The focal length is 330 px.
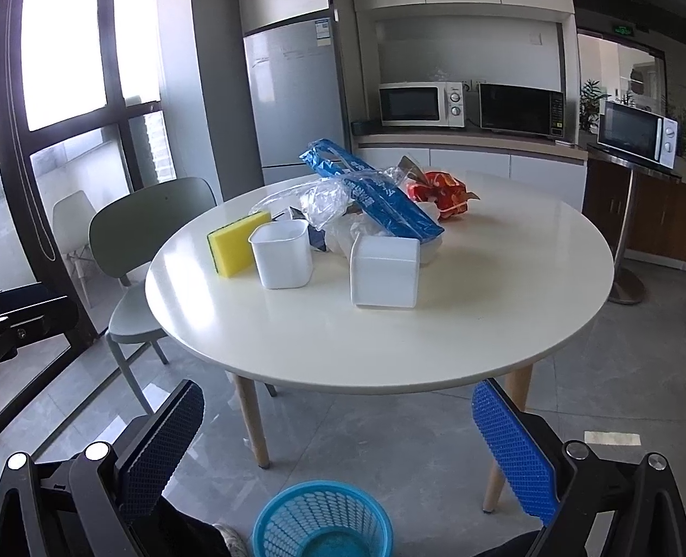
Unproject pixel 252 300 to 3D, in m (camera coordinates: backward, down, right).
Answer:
(-0.346, 0.023, -0.096)

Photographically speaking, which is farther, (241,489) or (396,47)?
(396,47)

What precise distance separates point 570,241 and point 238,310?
0.448 metres

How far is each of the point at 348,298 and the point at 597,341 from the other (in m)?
1.397

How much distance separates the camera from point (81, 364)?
1.326 m

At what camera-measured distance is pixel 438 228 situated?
1.130ft

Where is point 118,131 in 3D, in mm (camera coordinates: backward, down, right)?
(-1461, -860, -1278)

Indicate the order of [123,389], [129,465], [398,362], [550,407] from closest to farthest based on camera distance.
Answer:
[129,465] < [398,362] < [550,407] < [123,389]

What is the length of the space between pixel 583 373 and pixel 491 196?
3.052ft

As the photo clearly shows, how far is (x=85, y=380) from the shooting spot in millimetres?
1222

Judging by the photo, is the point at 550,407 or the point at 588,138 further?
the point at 588,138

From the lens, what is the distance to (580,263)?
345mm

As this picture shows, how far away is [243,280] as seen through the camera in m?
0.387

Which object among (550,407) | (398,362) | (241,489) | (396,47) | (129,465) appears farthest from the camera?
(396,47)

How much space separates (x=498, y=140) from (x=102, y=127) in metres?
2.064

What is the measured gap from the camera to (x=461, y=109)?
1440 millimetres

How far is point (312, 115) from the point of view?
4.984ft

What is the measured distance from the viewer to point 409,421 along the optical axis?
988mm

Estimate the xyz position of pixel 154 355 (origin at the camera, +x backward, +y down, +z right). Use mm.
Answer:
(-1394, 365, -908)

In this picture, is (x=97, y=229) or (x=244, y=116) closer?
(x=97, y=229)

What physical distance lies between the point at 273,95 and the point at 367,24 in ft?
2.447

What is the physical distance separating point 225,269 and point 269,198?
0.369 ft

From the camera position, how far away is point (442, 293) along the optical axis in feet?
1.047
